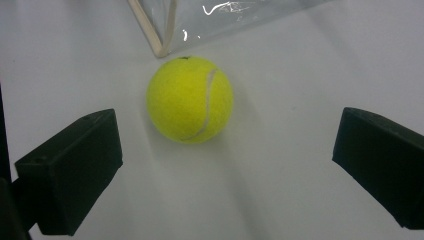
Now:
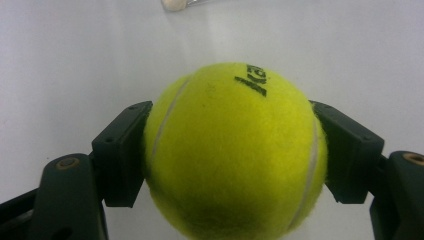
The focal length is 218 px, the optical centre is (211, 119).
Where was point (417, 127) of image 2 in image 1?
[305, 89]
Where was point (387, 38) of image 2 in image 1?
[274, 52]
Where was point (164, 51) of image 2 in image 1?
hidden
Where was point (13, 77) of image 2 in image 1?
[75, 102]
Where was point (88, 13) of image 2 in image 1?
[116, 65]
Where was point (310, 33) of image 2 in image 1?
[234, 56]
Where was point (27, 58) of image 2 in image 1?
[83, 91]
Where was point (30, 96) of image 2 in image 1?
[84, 109]
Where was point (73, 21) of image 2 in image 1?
[108, 70]
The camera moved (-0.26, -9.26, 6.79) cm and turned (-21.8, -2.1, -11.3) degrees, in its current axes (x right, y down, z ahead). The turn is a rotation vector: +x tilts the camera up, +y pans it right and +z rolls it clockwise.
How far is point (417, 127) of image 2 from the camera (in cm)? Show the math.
Match in image 1: (305, 89)
Lens distortion: small
Without the rotation = (305, 89) rotated by (21.8, 2.1, 11.3) degrees = (340, 18)
Parallax in y = 18 - 127 = -109 px
Pixels from centre = 18 - 119 = -101 px
Depth = (focal length * move down - pixels from centre * move ahead) / parallax = (218 * (-9.26) - (-101) * 6.79) / (-109) = (-2018.68 - (-685.79)) / (-109) = -1332.89 / (-109) = 12.2 cm
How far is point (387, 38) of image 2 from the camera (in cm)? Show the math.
Match in image 1: (274, 52)
Lens distortion: small
Without the rotation = (274, 52) rotated by (21.8, 2.1, 11.3) degrees = (321, -38)
Parallax in y = -38 - 38 = -76 px
Pixels from centre = -38 - 119 = -157 px
Depth = (focal length * move down - pixels from centre * move ahead) / parallax = (218 * (-9.26) - (-157) * 6.79) / (-76) = (-2018.68 - (-1066.03)) / (-76) = -952.65 / (-76) = 12.5 cm
